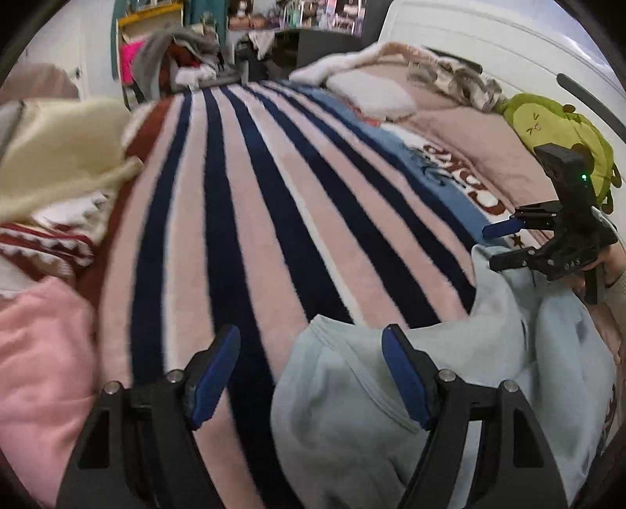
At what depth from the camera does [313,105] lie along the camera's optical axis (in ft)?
1.710

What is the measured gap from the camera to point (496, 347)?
14.7cm

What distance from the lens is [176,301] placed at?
160mm

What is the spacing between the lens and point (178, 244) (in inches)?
7.73

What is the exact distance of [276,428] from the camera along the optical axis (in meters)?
0.115

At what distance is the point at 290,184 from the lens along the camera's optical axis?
27.3cm

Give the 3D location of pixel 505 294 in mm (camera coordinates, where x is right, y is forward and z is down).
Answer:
(193, 181, 30)

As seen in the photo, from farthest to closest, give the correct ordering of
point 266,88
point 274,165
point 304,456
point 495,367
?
point 266,88 > point 274,165 > point 495,367 > point 304,456

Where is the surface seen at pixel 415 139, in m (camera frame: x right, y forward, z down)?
(0.220, 0.430, -0.265)

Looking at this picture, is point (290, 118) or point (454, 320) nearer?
point (454, 320)

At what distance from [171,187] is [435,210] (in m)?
0.336

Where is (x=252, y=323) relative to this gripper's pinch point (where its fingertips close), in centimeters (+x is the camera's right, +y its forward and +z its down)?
(-4.1, 2.9, 0.6)

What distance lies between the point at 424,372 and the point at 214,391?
80 millimetres

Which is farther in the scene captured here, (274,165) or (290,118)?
(290,118)

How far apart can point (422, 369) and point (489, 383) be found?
0.394 feet

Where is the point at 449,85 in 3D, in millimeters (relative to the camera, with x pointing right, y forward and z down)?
(368, 429, -481)

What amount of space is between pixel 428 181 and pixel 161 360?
0.389 meters

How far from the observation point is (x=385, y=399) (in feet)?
0.408

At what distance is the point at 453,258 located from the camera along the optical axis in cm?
22.4

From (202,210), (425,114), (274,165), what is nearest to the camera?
(202,210)

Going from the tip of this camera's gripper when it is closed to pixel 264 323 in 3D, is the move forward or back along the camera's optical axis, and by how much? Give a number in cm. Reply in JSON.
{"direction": "forward", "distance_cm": 3.0}

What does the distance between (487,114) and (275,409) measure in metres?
0.722

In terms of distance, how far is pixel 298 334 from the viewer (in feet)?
0.515

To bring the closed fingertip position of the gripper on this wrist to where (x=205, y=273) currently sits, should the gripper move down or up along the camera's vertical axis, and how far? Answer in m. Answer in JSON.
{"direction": "up", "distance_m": 0.028}

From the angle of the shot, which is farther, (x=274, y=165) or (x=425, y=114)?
(x=425, y=114)

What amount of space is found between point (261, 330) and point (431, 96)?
2.201 ft

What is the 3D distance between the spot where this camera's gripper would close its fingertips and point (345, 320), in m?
0.046
